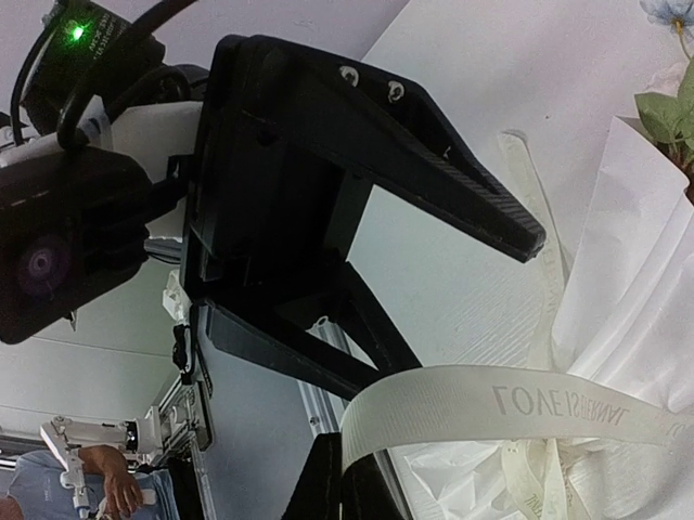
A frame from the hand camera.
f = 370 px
Estimate how far from the lens pixel [129, 233] is. No need to be exact. Say it as you would aloud.
=> Eight centimetres.
Does the camera see pixel [318, 13] from a shorter distance than pixel [297, 225]? (yes/no)
=> No.
Say which is nearer to the lens: pixel [360, 114] or pixel [286, 215].
=> Pixel [360, 114].
Which is closer to the camera if you compare pixel [606, 121] and pixel [527, 393]?
=> Pixel [527, 393].
What's the length of the vector from pixel [360, 114] to pixel [297, 225]? No need to be exact. Say it as you would aloud.
=> Six centimetres.
